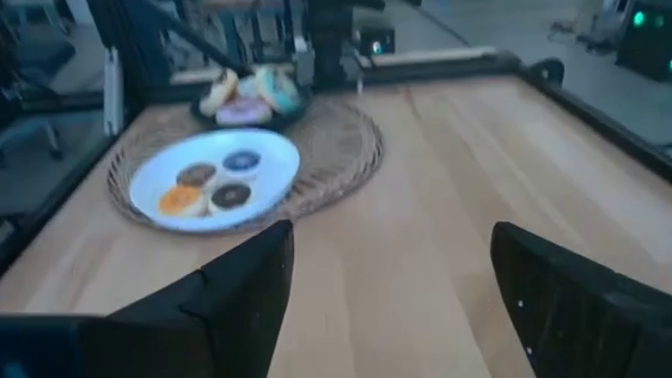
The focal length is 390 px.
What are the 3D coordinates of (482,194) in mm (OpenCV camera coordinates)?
(170, 6, 441)

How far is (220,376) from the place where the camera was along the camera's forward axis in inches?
2.68

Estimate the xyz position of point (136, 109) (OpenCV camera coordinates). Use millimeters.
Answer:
(-364, -146, 720)

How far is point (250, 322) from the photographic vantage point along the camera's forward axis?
0.081m

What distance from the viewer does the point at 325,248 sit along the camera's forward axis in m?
0.389

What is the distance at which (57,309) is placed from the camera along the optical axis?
345mm

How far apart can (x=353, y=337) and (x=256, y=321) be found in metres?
0.238

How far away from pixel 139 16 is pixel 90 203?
389 millimetres

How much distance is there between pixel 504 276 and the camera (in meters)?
0.098

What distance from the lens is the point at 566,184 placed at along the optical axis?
440 mm

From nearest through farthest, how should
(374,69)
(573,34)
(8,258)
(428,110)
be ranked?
(8,258), (428,110), (374,69), (573,34)

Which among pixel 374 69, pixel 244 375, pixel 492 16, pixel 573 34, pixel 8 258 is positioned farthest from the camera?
pixel 492 16

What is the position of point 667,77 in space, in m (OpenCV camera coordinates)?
(2.656, -0.894, 2.940)

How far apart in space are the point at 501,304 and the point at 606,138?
0.356 m

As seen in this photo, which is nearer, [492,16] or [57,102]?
[57,102]

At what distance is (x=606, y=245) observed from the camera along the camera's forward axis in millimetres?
358

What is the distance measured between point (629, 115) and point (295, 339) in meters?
3.002

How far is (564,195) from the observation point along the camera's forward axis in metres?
0.426

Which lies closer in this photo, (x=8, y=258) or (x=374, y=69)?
(x=8, y=258)

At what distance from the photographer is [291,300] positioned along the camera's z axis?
0.338m

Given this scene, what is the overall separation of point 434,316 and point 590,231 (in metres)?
0.194

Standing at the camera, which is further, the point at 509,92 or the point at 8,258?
the point at 509,92

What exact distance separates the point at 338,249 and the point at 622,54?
3.967m
